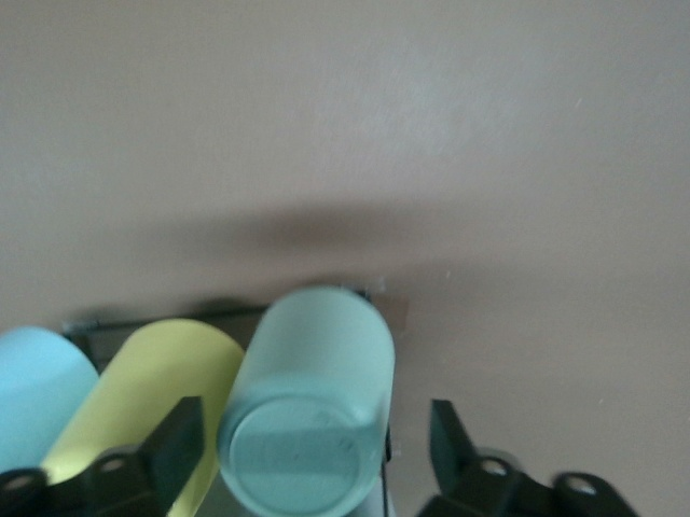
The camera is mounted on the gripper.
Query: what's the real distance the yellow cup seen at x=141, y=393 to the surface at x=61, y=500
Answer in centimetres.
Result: It's about 7.1 centimetres.
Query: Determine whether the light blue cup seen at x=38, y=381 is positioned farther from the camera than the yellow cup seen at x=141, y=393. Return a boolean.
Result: True
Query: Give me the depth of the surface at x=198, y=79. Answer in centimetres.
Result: It's roughly 26.2 centimetres from the lens.
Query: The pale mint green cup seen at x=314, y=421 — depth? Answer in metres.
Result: Approximately 0.143 metres.
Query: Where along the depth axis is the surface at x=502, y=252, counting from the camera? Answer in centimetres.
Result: It's about 28.1 centimetres away.
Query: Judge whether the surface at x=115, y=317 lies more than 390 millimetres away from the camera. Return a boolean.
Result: False
